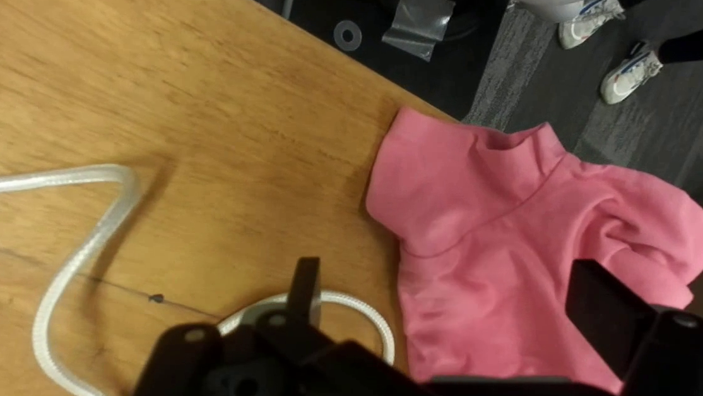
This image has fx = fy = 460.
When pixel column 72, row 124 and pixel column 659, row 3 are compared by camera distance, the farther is pixel column 659, row 3.
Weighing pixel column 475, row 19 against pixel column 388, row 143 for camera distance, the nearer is pixel column 388, row 143.
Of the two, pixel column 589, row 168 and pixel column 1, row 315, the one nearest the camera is pixel column 1, row 315.
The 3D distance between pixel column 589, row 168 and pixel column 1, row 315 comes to 27.6 centimetres.
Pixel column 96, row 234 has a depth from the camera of 19.8 centimetres.
